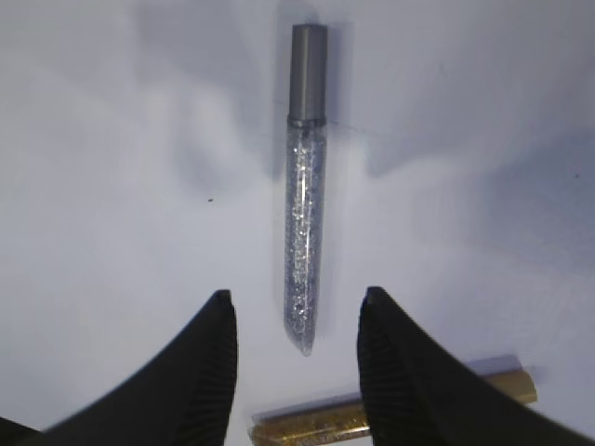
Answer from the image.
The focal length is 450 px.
> Please work out how wide the silver glitter glue tube at (303,215) is.
~1.4 centimetres
> Farther one, the gold glue tube at (333,424) or the silver glitter glue tube at (303,215)?
The gold glue tube
